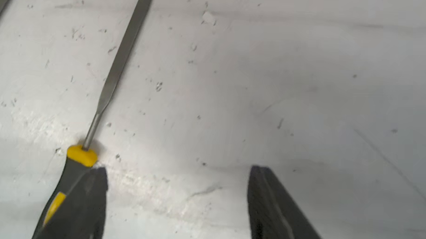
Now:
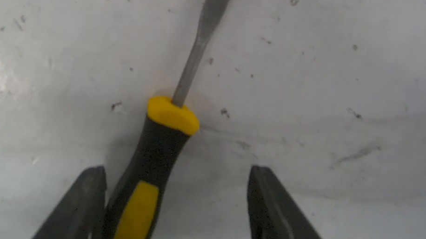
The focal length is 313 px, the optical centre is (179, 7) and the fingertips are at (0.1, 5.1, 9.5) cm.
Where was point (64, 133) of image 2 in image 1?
[30, 165]
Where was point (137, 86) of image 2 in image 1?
[69, 138]
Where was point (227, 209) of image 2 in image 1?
[119, 221]
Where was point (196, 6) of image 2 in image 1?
[99, 92]
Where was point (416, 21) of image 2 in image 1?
[240, 100]
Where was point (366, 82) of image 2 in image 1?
[208, 140]
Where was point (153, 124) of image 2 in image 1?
[72, 162]
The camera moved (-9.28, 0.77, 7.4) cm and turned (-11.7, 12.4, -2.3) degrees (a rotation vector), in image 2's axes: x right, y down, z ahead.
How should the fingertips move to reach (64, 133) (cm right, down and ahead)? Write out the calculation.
Match in image 1: (30, 165)
Lens distortion: small
Without the rotation = (30, 165) rotated by (11.7, -12.4, 2.3) degrees = (-53, 99)
Parallax in x = -53 - 64 = -117 px
Pixels from centre = -53 - 179 = -232 px
Depth = (focal length × move right - pixels from centre × move ahead) / parallax = (313 × (-9.28) - (-232) × 7.4) / (-117) = (-2904.64 - (-1716.8)) / (-117) = -1187.84 / (-117) = 10.2 cm
Right of the camera ≈ -3.7 cm
Down from the camera ≈ 3.8 cm
Offset = (right, down, depth) - fingertips = (-3.7, 3.8, 10.2) - (0.1, 5.1, 9.5) = (-3.8, -1.3, 0.7) cm
Would closing now pinch that exact spot? maybe
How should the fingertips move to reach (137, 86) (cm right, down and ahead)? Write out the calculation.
Match in image 1: (69, 138)
Lens distortion: small
Without the rotation = (69, 138) rotated by (11.7, -12.4, 2.3) degrees = (-9, 71)
Parallax in x = -9 - 137 = -146 px
Pixels from centre = -9 - 179 = -188 px
Depth = (focal length × move right - pixels from centre × move ahead) / parallax = (313 × (-9.28) - (-188) × 7.4) / (-146) = (-2904.64 - (-1391.2)) / (-146) = -1513.44 / (-146) = 10.4 cm
Right of the camera ≈ -1.4 cm
Down from the camera ≈ 2.4 cm
Offset = (right, down, depth) - fingertips = (-1.4, 2.4, 10.4) - (0.1, 5.1, 9.5) = (-1.5, -2.7, 0.9) cm
Would closing now pinch that exact spot? no
